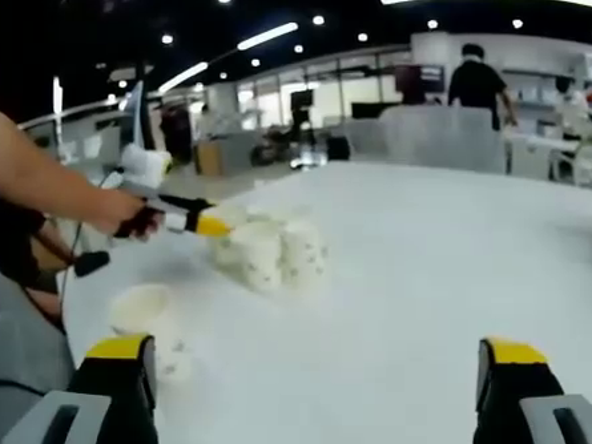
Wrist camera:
[request] Determine the distance from the point at column 248, row 305 to the white table at column 406, row 293. Measure in cm. Digits only.
[reply] 21
[request] In the actual world, the point at column 290, row 111 is how far from the point at column 180, row 68? Measure in cm. Digits only.
[reply] 262
[request] How far does the camera sit from the point at column 180, row 68? Measure in cm. Digits only.
[reply] 489
[request] Tell me how much more distant the point at column 233, row 275 is than the white table at column 406, row 293. Measure in cm. Digits only.
[reply] 10
